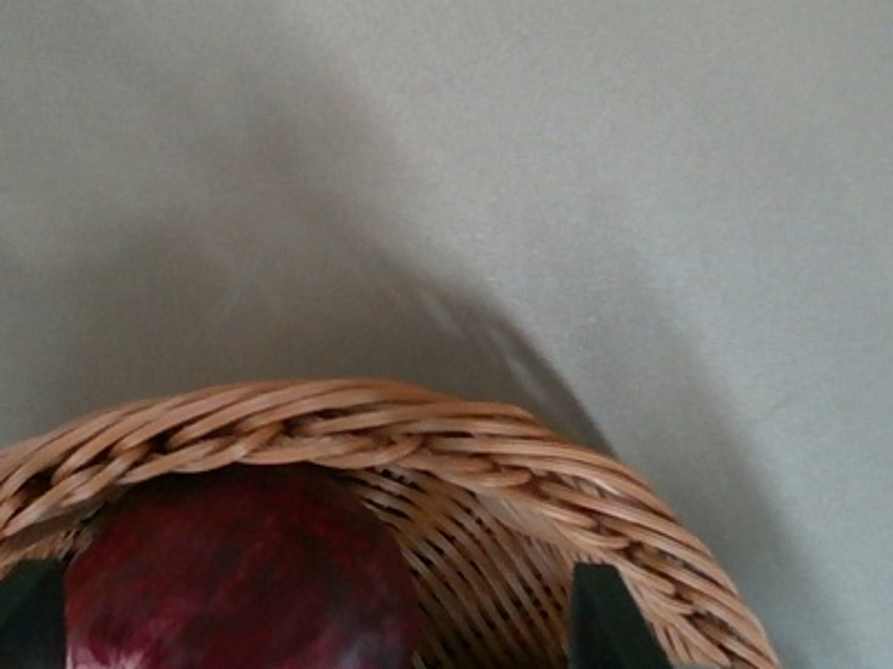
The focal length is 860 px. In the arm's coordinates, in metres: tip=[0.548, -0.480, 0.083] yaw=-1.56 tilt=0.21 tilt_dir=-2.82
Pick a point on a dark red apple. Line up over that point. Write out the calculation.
Dark red apple: at (238, 623)
Going straight down, the gripper lands at: (316, 540)
Error right in the picture ≈ -0.017 m
Error up in the picture ≈ -0.009 m
Picture right, in the arm's axes = (cos(yaw), sin(yaw)) = (cos(-1.56), sin(-1.56)) = (0.011, -1.000)
Picture up, in the arm's axes = (-sin(yaw), cos(yaw)) = (1.000, 0.011)
Move = error right * picture right + error up * picture up = -0.017 * (0.011, -1.000) + (-0.009) * (1.000, 0.011) = (-0.009, 0.017) m
New position = tip + move = (0.548, -0.480) + (-0.009, 0.017) = (0.539, -0.463) m
Distance to move = sqrt((-0.009)^2 + 0.017^2) = 0.019 m
Already lined up (within 0.02 m)? 0.019 < 0.02, so yes
